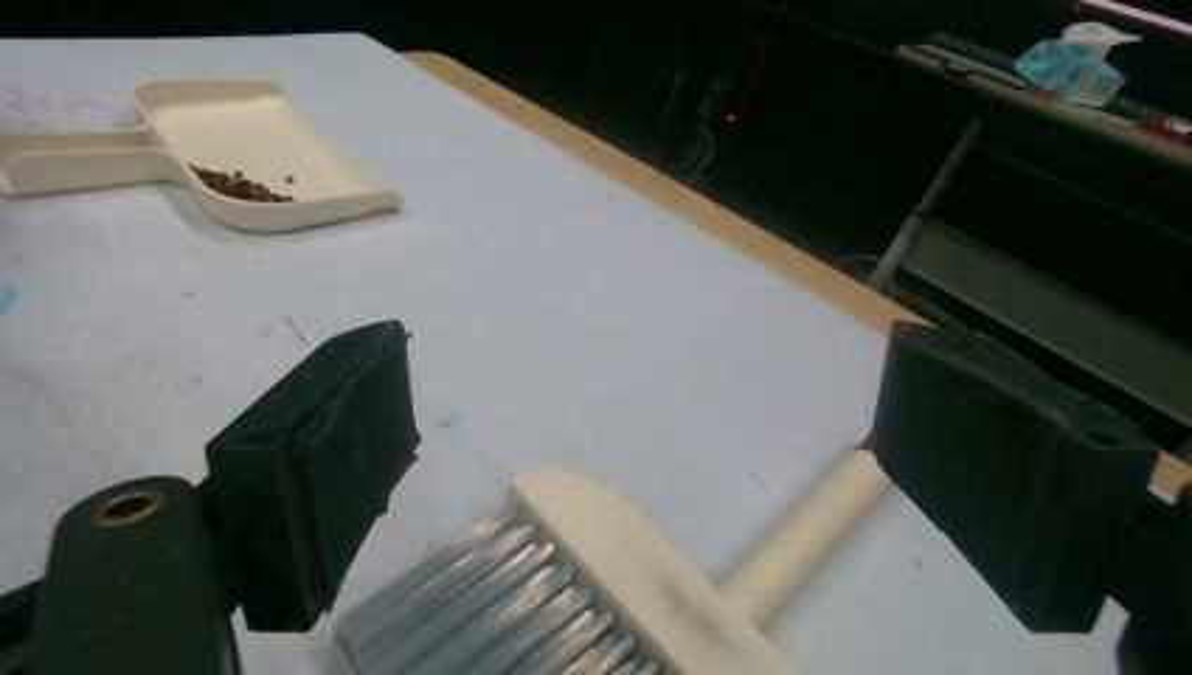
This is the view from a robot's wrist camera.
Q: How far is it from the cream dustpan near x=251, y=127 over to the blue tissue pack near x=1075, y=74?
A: Roughly 122.8 cm.
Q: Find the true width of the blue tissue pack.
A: Probably around 8.7 cm.
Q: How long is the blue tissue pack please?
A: Maybe 14.9 cm.
